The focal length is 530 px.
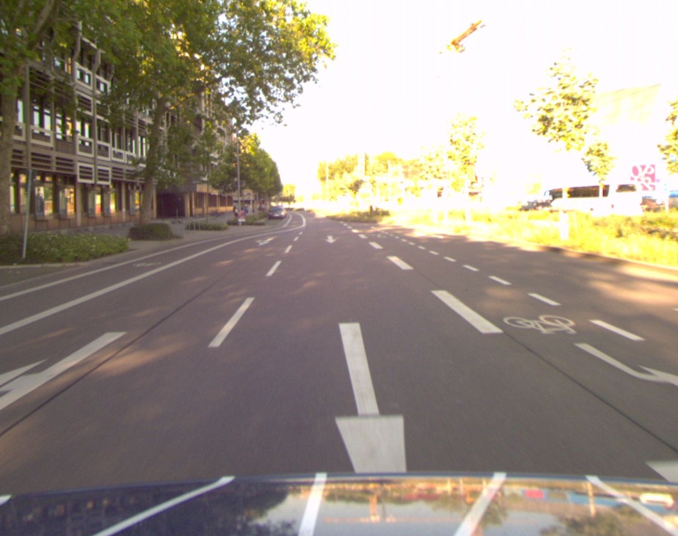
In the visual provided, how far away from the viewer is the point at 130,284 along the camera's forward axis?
472 inches

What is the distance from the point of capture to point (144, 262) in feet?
55.7

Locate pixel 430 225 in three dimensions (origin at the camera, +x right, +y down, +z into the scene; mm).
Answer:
(5279, -2550, 31144)

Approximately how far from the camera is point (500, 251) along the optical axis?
1603 centimetres

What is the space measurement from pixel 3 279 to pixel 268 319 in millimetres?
9275

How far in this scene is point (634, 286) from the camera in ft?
30.7

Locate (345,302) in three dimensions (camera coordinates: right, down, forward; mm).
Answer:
(84, 538, 8891)

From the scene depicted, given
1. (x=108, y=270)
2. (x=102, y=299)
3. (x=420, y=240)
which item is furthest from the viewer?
(x=420, y=240)

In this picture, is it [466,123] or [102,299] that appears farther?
[466,123]

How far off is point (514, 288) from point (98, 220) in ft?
101

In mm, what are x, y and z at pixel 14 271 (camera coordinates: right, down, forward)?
(-9123, 69, 14549)

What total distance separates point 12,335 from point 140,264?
903 cm

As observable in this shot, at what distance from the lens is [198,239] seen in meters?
27.8

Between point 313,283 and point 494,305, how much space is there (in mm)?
3952

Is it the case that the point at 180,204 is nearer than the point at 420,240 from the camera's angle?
No

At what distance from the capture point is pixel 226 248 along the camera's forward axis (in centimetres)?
2128

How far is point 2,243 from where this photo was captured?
15.4 meters

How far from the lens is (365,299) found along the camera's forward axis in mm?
9108

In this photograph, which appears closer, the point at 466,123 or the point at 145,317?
the point at 145,317

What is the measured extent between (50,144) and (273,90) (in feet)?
37.5

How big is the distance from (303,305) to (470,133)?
19493mm

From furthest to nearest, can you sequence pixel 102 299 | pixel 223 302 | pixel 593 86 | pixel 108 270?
pixel 593 86
pixel 108 270
pixel 102 299
pixel 223 302

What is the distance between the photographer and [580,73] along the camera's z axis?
15.7 meters
